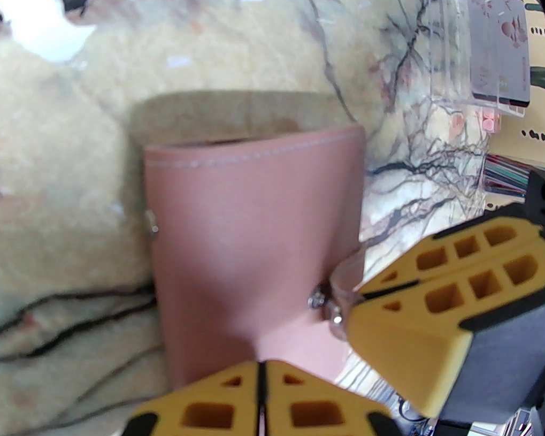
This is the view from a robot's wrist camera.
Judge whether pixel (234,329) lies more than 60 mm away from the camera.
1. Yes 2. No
1
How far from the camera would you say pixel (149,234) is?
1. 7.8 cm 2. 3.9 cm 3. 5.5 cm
1
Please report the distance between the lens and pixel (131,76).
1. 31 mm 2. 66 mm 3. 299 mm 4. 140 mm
2
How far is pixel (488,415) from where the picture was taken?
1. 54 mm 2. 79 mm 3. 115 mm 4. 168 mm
2
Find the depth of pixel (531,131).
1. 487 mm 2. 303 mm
1
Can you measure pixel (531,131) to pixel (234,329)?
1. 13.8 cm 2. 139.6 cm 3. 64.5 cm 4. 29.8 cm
3
